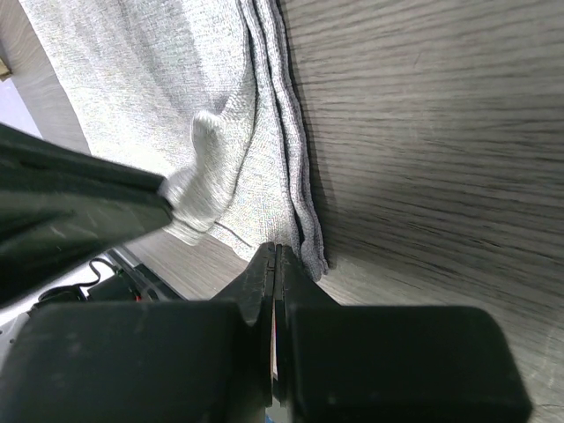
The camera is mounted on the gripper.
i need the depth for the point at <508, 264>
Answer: Its depth is about 8.4 cm.
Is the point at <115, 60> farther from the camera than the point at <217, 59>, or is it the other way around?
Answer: It would be the point at <115, 60>.
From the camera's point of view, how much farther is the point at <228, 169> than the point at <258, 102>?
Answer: Roughly 2.7 cm.
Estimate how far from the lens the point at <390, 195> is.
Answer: Looks like 10.1 cm.
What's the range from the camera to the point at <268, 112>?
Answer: Maybe 11.6 cm.
